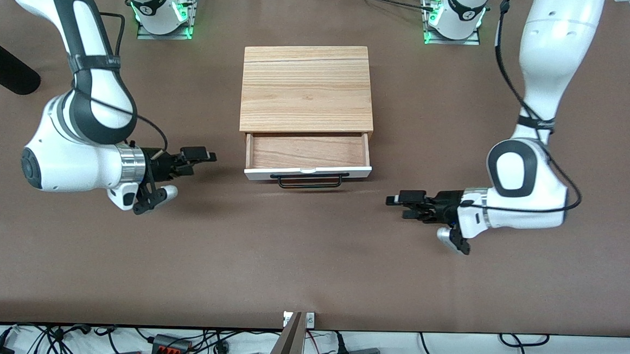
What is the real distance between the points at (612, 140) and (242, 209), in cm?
119.5
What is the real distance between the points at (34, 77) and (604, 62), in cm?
196.0
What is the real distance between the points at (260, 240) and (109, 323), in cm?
45.7
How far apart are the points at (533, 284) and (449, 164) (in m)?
0.402
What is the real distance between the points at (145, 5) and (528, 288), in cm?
143.8
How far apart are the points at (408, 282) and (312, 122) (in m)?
0.526
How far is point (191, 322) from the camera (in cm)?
96.5
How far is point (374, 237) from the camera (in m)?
1.037
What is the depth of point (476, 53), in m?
1.236
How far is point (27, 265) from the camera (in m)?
1.010
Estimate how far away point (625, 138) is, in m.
1.137
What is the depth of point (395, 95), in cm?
119.2
